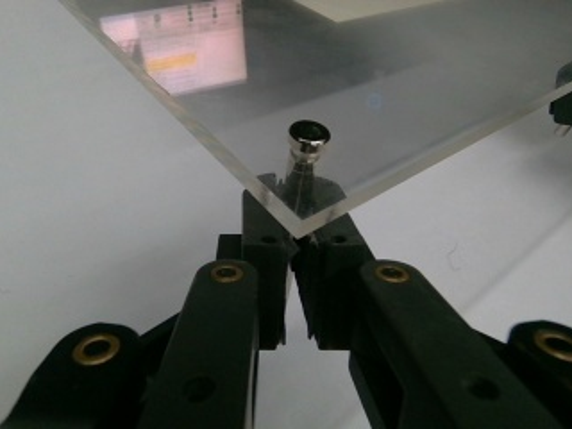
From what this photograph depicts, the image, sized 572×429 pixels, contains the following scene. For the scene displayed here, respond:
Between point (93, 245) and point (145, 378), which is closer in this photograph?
point (145, 378)

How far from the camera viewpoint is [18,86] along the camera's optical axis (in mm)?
164

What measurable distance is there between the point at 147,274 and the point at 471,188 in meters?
0.17

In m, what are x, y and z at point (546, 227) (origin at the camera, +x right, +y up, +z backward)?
(0.139, -0.007, -0.216)

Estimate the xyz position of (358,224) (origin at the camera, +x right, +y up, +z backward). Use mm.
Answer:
(32, -4, -177)

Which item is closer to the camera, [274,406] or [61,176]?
[274,406]

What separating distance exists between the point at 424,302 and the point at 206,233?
101mm

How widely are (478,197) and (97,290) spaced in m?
0.19

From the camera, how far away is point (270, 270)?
82 mm

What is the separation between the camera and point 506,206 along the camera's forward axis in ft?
0.71

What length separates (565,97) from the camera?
0.21m

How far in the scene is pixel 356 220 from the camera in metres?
0.18

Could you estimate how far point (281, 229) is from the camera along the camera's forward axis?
89mm

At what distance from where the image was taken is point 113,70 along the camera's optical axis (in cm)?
18.5

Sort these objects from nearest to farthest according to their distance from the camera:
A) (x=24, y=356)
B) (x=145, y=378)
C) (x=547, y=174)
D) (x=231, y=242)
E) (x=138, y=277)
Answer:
(x=145, y=378)
(x=231, y=242)
(x=24, y=356)
(x=138, y=277)
(x=547, y=174)

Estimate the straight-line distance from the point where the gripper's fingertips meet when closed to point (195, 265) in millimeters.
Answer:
51

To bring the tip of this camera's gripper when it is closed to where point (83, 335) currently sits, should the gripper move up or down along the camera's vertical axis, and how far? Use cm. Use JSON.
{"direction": "down", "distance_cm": 1.7}

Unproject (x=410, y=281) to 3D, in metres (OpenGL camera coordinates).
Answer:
(0.023, -0.013, -0.074)

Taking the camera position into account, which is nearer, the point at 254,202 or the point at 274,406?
the point at 254,202

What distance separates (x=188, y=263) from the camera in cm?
14.3

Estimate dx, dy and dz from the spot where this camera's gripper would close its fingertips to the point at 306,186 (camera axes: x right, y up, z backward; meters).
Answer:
(0.002, 0.008, 0.023)

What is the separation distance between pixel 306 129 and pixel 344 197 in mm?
18

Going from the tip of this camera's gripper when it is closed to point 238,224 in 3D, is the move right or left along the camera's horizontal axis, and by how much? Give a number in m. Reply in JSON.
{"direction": "left", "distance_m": 0.022}

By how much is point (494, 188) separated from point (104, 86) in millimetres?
210

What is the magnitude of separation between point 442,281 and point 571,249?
9.0 cm

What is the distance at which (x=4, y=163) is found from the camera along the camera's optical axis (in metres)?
0.14

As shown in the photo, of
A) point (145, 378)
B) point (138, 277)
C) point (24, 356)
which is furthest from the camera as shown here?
point (138, 277)
